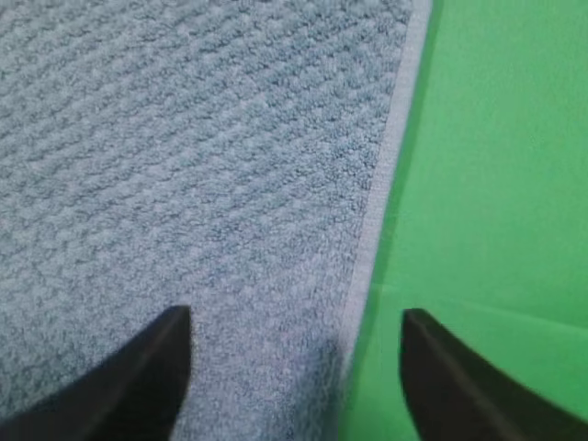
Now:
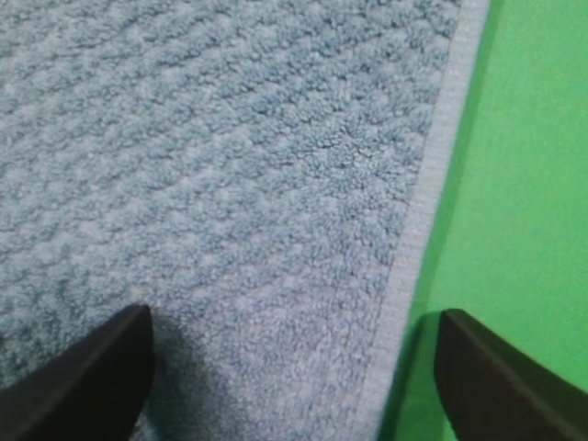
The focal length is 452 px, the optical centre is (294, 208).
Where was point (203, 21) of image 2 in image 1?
[230, 18]
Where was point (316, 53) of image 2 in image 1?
[311, 39]
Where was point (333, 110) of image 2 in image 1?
[325, 80]
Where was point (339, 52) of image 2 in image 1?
[327, 37]
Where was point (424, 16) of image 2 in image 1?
[388, 9]
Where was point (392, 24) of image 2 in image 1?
[365, 15]
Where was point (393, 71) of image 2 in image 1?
[367, 48]
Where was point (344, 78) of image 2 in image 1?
[332, 56]
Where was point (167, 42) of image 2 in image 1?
[206, 35]
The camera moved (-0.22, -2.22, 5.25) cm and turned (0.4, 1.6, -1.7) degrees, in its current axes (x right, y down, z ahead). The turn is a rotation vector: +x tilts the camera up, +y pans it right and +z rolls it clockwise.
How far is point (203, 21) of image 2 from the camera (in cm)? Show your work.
Same point in image 1: (230, 18)
Lens distortion: small
Without the rotation = (230, 18) rotated by (-0.4, -1.6, 1.7) degrees = (223, 19)
Disparity in x = 223 - 203 = 20 px
Pixels from centre = 223 - 294 = -71 px
Depth = (focal length × move right - pixels from centre × move ahead) / disparity = (452 × (-0.22) - (-71) × 5.25) / 20 = (-99.44 - (-372.75)) / 20 = 273.31 / 20 = 13.7 cm
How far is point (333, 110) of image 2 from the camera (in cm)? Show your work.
Same point in image 1: (325, 80)
Lens distortion: small
Without the rotation = (325, 80) rotated by (-0.4, -1.6, 1.7) degrees = (316, 84)
Disparity in y = 84 - 110 = -26 px
Pixels from centre = 84 - 208 = -124 px
Depth = (focal length × move down - pixels from centre × move ahead) / disparity = (452 × (-2.22) - (-124) × 5.25) / (-26) = (-1003.44 - (-651)) / (-26) = -352.44 / (-26) = 13.6 cm
